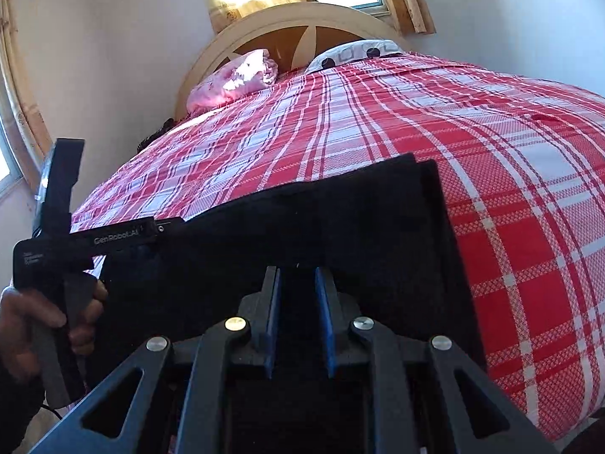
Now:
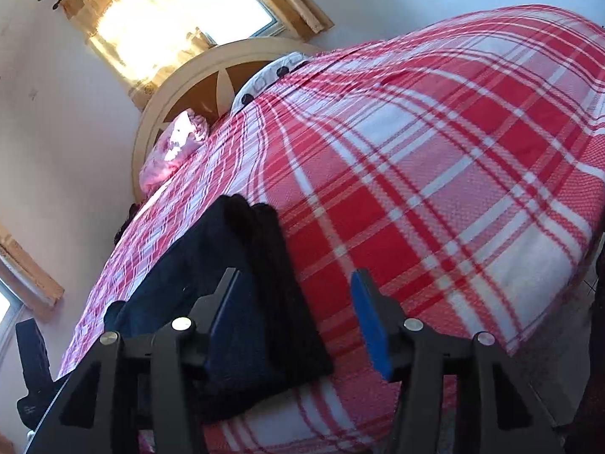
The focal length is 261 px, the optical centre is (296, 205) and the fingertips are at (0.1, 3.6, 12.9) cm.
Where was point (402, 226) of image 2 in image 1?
[565, 277]
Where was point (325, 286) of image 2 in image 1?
[494, 313]
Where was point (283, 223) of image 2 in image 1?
[450, 217]
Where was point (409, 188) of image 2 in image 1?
[572, 240]
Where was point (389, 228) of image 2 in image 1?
[554, 273]
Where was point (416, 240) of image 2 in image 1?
[572, 295]
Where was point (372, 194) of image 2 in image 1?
[542, 230]
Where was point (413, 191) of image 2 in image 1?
[575, 245]
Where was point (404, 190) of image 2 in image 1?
[568, 240]
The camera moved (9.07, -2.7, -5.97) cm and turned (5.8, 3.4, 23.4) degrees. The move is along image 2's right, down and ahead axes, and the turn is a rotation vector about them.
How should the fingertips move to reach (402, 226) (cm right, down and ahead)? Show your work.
In image 1: (565, 277)
Lens distortion: too large to triangulate
Depth by eye ~ 15.0 cm
Right of the camera ~ 6.6 cm
Down from the camera ~ 1.3 cm
Offset = (right, down, depth) - fingertips = (6.6, 1.3, 15.0) - (0.1, 3.6, 12.9) = (6.5, -2.3, 2.1) cm
If I closed now, would that point be between the fingertips? no
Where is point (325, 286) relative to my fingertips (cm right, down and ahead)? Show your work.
In image 1: (494, 313)
Lens distortion: too large to triangulate
Depth by eye ~ 15.9 cm
Right of the camera ~ 1.9 cm
Down from the camera ~ 5.1 cm
Offset = (right, down, depth) - fingertips = (1.9, 5.1, 15.9) - (0.1, 3.6, 12.9) = (1.8, 1.5, 3.0) cm
If I closed now, would that point be between the fingertips? no
